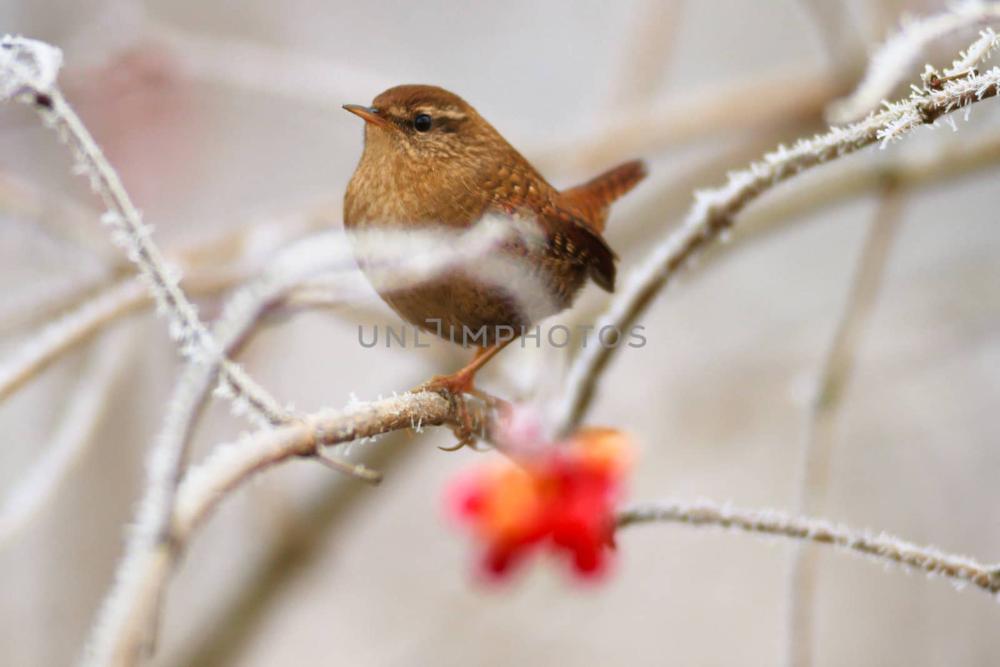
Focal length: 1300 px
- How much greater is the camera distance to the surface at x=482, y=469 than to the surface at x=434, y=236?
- around 0.112 metres
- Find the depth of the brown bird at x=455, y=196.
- around 0.305 metres
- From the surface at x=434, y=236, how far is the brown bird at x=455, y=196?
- around 0.017 metres
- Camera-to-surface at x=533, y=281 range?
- around 0.307 metres
